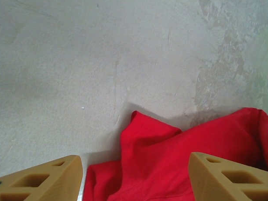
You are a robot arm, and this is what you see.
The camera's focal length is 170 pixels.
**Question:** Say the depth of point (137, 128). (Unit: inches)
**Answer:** About 6.9 inches

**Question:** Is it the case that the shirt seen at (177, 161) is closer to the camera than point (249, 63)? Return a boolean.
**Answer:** True

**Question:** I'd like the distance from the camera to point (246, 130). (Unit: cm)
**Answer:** About 27.3 centimetres

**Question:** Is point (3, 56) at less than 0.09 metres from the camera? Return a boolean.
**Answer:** False

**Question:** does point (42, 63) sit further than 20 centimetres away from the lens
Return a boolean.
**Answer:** False

